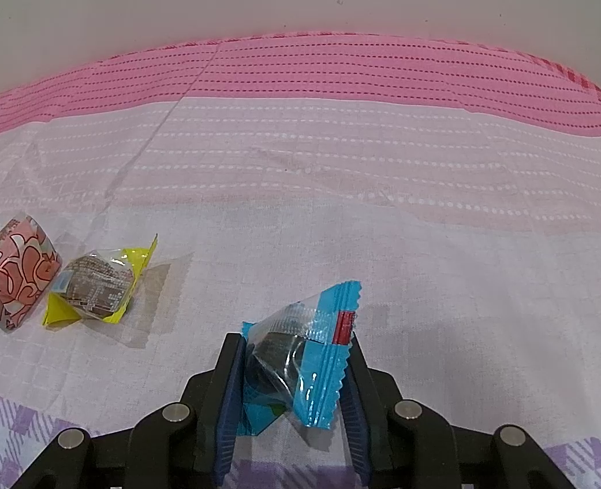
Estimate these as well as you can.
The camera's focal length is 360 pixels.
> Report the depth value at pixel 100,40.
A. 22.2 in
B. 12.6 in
B
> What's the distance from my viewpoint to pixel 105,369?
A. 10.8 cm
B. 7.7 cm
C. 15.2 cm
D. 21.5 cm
A
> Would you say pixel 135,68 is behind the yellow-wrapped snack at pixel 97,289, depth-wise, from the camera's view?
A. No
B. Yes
B
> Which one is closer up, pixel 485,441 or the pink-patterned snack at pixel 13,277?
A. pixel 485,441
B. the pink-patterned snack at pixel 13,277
A
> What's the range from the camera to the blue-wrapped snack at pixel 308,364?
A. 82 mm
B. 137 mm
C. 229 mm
A
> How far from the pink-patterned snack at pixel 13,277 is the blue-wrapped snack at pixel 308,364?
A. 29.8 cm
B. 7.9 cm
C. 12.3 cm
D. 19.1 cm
C
